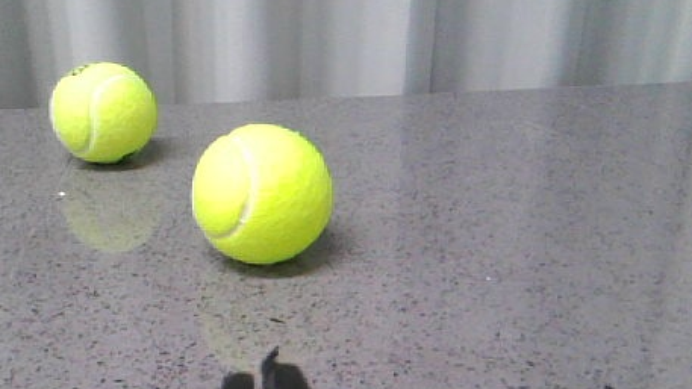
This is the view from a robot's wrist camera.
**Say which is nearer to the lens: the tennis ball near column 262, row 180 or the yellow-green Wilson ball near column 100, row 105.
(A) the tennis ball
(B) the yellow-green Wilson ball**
(A) the tennis ball

